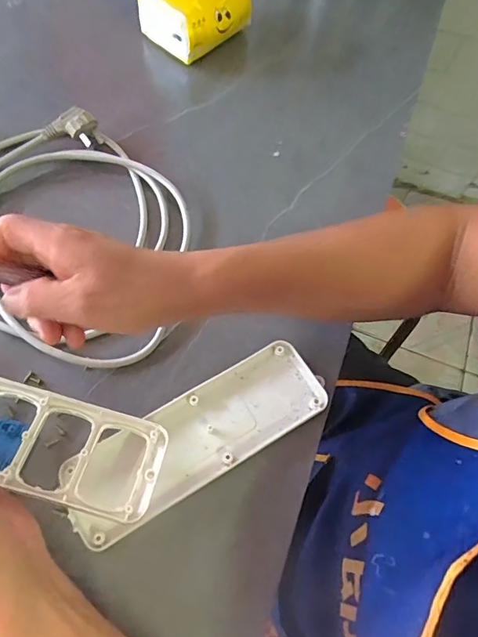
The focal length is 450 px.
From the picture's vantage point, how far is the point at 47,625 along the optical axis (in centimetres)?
24.0

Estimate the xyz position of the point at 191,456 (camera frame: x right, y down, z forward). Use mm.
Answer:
(-37, 105, 345)

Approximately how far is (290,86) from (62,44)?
0.29 metres

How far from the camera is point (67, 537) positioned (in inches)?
11.99

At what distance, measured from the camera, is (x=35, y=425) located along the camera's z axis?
12.21 inches

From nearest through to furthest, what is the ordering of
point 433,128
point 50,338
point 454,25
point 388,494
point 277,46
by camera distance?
point 50,338 < point 388,494 < point 277,46 < point 454,25 < point 433,128

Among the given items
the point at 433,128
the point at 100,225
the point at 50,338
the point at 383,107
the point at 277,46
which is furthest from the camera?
the point at 433,128

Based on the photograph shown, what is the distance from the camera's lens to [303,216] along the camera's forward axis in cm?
45.8

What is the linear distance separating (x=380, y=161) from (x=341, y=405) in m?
0.29

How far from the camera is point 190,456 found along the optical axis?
13.57 inches

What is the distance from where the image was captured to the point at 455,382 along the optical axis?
1206mm

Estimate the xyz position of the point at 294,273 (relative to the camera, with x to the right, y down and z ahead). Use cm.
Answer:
(3.7, -3.1, 30.5)

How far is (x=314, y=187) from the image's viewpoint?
0.46m

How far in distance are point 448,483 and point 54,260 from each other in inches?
11.86

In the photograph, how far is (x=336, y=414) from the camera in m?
0.55

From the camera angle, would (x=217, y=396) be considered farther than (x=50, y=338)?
Yes

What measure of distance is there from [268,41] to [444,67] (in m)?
0.54

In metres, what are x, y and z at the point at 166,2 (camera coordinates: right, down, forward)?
(-0.082, -0.354, 0.481)

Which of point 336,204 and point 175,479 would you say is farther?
point 336,204

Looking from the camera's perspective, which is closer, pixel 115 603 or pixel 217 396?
pixel 115 603

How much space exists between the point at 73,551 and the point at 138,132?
0.40 metres

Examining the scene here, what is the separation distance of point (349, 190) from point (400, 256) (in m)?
0.18

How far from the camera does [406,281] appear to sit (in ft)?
1.07
